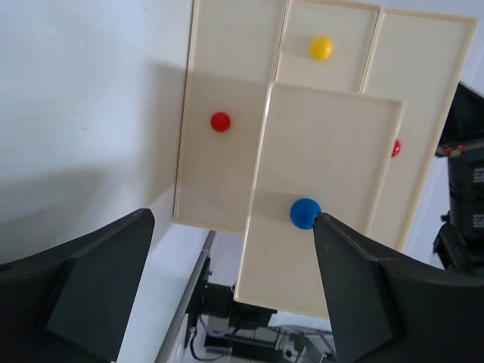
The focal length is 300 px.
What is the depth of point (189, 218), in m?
0.319
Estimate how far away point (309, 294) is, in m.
0.203
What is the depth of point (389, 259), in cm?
8.5
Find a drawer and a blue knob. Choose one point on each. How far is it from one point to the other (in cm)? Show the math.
Drawer: at (346, 23), depth ≈ 25.5 cm
Blue knob: at (305, 209), depth ≈ 18.0 cm
Offset across the image ≈ 16.4 cm
Depth offset = 25.5 − 18.0 = 7.5 cm
Straight-line distance = √(offset across the image² + depth offset²) = √(16.4² + 7.5²) = 18.0 cm
